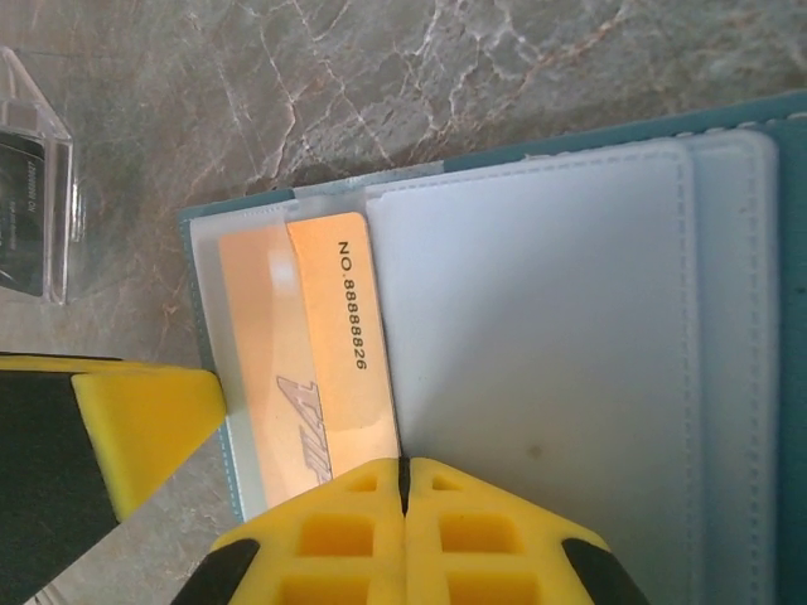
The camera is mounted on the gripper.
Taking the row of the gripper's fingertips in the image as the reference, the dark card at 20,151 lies above it.
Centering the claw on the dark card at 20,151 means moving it 17.9 cm to the left and 3.5 cm up.
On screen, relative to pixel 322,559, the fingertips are higher.
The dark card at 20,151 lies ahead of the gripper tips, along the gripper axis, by 16.3 cm.
